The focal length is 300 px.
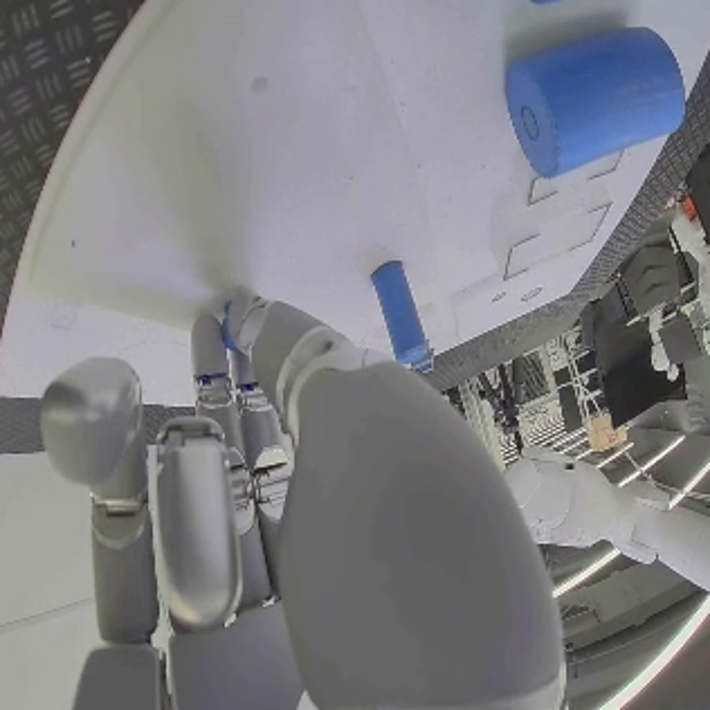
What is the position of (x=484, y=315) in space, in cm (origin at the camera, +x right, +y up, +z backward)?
(12.7, 3.4, -28.7)

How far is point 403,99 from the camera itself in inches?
3.40

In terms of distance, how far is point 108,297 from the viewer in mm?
88

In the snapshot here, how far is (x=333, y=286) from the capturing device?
15.1 centimetres

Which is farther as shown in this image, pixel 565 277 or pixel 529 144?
pixel 565 277

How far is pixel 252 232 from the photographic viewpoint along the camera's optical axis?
0.100 m

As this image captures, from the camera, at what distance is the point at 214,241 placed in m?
0.095

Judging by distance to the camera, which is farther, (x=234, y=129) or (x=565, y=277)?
(x=565, y=277)

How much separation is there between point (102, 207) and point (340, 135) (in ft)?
0.229

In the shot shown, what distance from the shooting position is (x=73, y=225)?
60 mm

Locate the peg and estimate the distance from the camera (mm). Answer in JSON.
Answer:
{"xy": [398, 313], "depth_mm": 139}

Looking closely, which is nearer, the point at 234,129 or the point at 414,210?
the point at 234,129

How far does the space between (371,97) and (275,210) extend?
42 mm

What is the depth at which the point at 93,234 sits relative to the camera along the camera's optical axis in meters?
0.066

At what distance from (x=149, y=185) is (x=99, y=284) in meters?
0.039

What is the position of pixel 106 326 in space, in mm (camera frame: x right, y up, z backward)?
(-118, 16, -116)

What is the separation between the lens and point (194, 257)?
96mm

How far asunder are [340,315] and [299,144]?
0.343 feet
